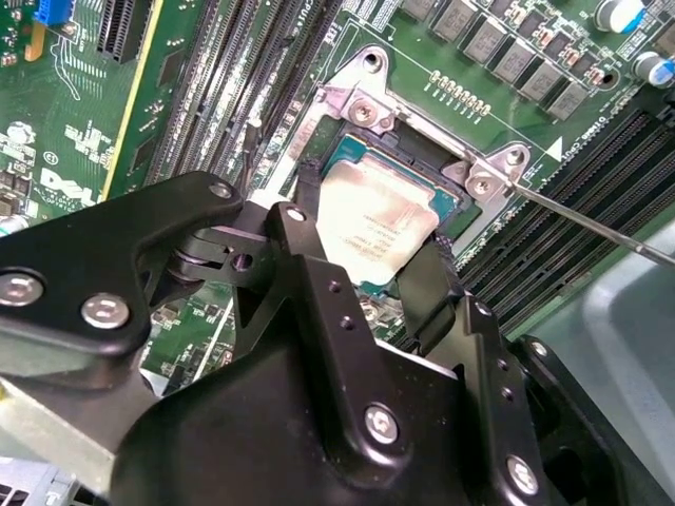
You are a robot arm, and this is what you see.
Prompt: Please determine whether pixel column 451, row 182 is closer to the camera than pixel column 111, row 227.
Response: nope

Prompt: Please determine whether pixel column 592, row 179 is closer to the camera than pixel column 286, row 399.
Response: nope

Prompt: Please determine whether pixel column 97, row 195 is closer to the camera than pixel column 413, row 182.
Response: nope

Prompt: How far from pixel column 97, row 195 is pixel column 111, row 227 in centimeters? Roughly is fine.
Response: 10

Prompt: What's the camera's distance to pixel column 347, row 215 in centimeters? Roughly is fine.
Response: 14

